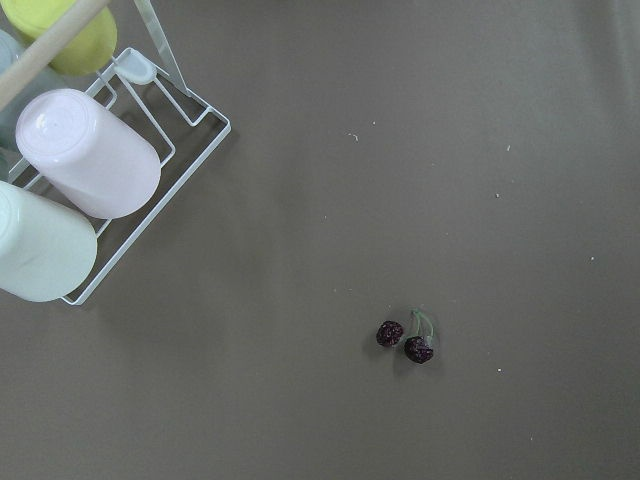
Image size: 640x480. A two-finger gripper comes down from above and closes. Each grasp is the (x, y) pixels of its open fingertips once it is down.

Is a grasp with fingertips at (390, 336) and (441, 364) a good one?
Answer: No

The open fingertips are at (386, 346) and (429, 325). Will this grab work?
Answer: No

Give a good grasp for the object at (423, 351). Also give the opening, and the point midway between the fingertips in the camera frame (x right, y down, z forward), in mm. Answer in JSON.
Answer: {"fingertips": [[412, 373], [418, 324]], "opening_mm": 46, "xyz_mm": [90, 101, 443]}

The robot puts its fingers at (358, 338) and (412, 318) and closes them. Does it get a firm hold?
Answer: Yes

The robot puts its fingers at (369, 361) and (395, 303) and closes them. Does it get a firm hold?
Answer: Yes

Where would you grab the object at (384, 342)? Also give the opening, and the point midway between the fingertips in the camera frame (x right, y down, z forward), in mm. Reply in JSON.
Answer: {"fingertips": [[387, 355], [391, 312]], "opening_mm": 41, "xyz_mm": [66, 87, 445]}

